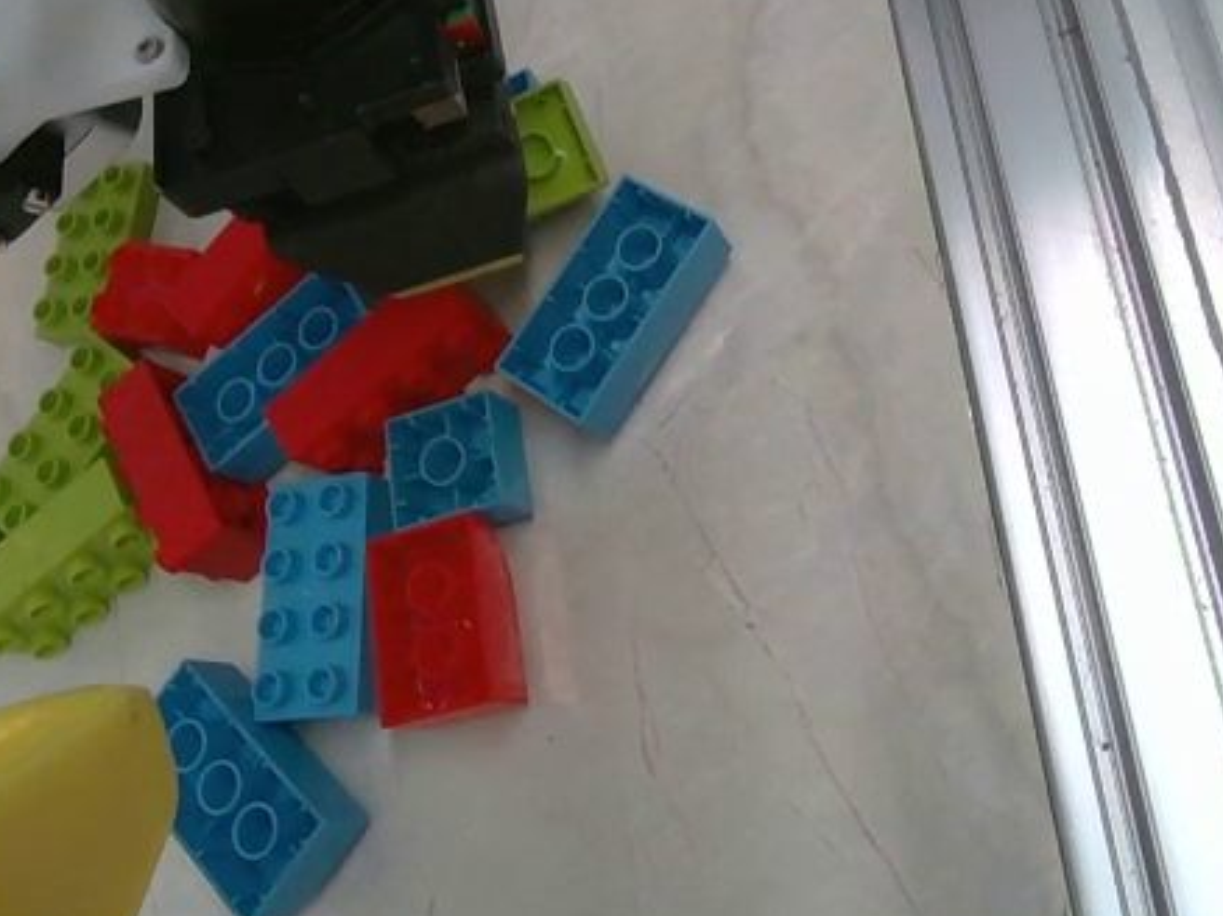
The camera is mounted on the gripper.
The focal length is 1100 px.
Q1. narrower than 7.5 cm, the small red studded plastic brick near (439, 579)? (yes/no)
A1. yes

Q2. Looking at this photo, what's the depth of the studded blue brick near (224, 397) (centimetres)? Digits only.
A2. 31.8

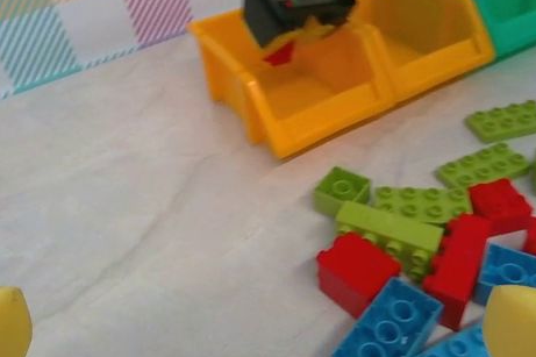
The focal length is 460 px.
Q3. Looking at this photo, what's the depth of the studded blue brick near (392, 329) (centimetres)? Digits only.
A3. 24.7

